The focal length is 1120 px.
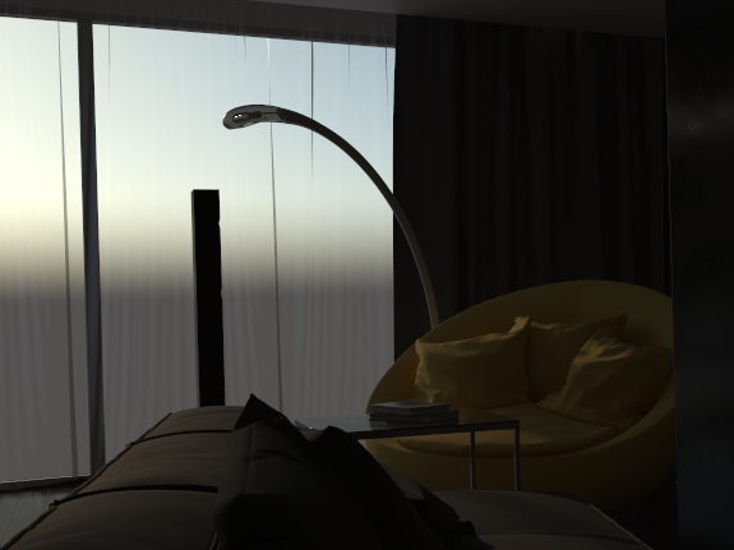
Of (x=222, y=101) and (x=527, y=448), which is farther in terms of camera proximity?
(x=222, y=101)

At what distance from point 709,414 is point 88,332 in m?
6.01

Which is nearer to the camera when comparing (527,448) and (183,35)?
(527,448)

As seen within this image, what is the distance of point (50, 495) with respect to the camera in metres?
5.86

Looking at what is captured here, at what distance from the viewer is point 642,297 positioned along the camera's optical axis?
4.94m

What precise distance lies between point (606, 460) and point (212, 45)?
3.48m

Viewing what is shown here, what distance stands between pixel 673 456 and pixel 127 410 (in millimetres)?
3181

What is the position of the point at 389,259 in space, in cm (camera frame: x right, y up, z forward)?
(14, 9, 667)

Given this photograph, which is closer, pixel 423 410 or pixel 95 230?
pixel 423 410

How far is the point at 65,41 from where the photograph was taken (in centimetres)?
620

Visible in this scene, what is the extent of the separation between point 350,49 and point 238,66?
0.68m

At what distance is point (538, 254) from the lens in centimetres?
662

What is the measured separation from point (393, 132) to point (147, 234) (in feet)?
4.71

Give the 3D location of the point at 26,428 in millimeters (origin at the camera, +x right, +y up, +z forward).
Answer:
(-1734, -794, 6096)

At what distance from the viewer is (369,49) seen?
6.75 m

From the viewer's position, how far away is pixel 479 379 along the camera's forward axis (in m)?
4.79

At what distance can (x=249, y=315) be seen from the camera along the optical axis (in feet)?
21.1

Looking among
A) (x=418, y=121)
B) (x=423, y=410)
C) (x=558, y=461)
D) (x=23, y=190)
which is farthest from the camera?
(x=418, y=121)

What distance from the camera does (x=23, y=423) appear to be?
6.10 metres

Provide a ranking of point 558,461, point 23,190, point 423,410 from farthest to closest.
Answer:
point 23,190 → point 558,461 → point 423,410

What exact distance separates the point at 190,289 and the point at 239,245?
1.16ft

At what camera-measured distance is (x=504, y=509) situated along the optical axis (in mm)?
2589

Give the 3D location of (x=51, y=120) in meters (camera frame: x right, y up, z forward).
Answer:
(-1.61, 0.80, 6.15)
